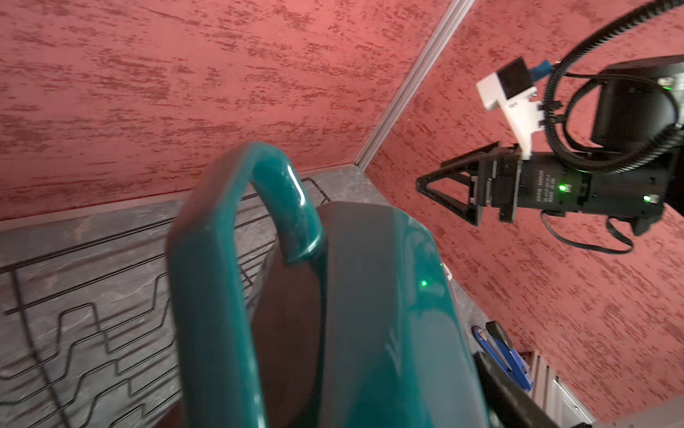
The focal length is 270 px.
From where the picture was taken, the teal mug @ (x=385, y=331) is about 7.0 centimeters away.
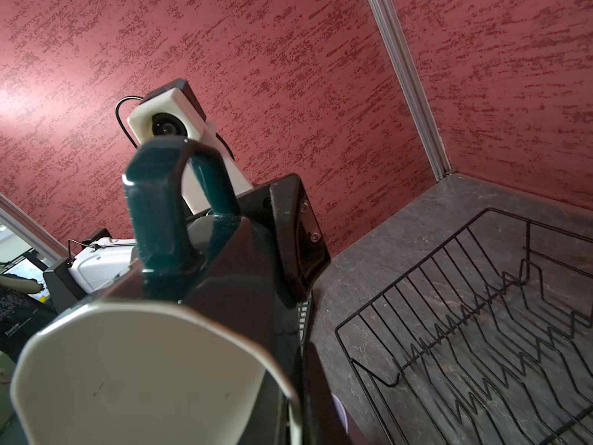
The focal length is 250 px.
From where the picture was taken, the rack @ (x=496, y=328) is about 40.6 centimeters away.
